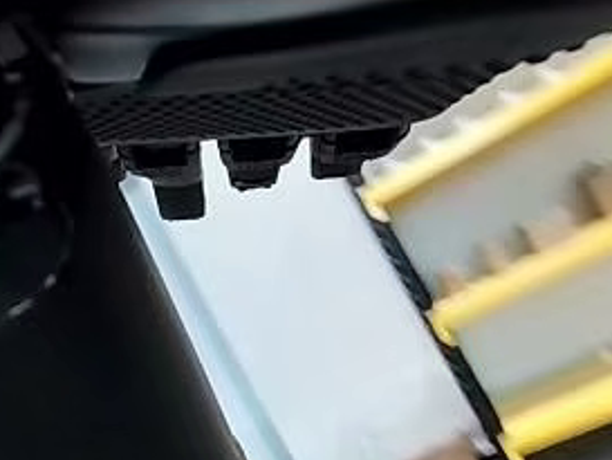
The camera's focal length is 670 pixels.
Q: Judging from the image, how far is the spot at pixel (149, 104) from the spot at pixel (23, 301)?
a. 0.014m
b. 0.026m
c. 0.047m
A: b. 0.026m
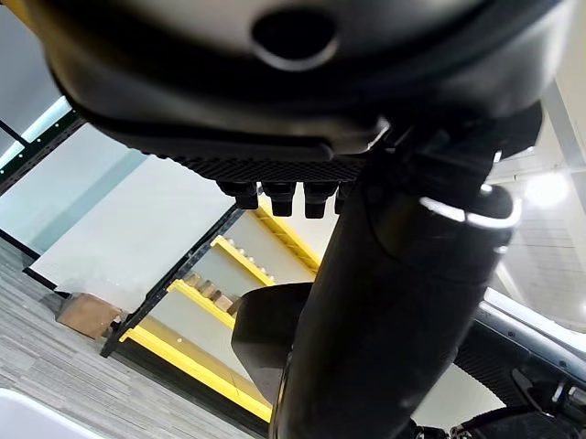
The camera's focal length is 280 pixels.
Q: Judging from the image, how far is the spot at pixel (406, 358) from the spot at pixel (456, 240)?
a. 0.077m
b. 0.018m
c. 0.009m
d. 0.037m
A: d. 0.037m
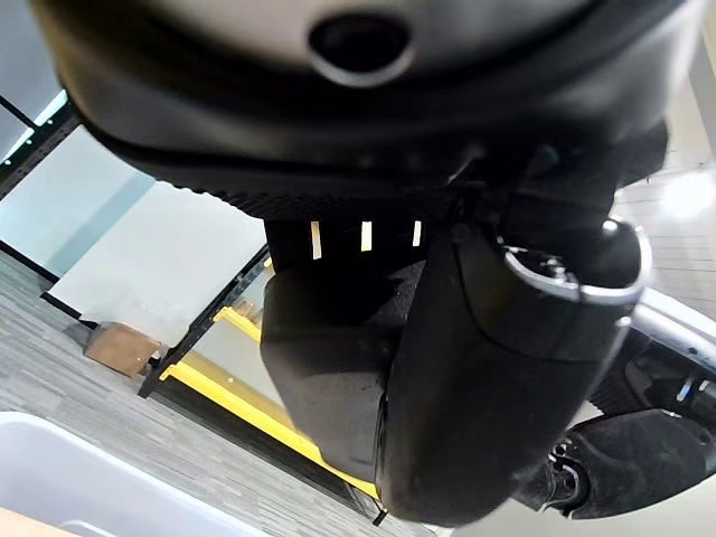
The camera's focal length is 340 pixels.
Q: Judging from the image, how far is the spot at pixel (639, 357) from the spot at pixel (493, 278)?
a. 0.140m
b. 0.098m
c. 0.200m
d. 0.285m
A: c. 0.200m
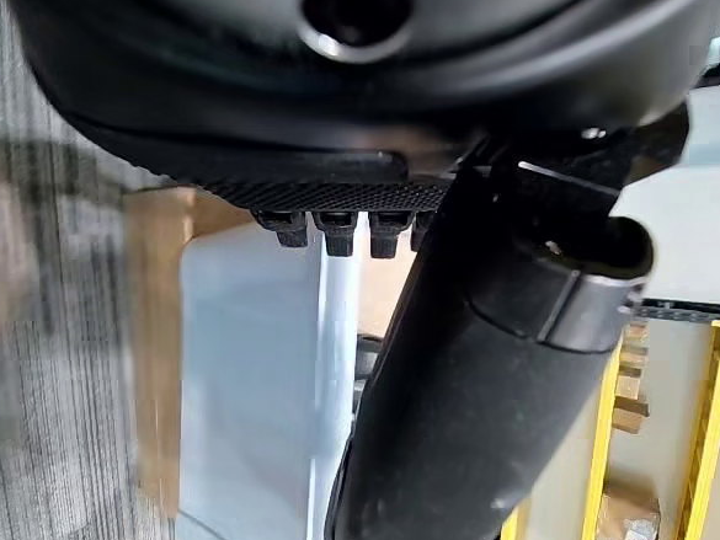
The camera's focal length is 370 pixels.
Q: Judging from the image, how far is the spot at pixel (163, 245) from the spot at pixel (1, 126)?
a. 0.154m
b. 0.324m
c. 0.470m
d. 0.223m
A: d. 0.223m
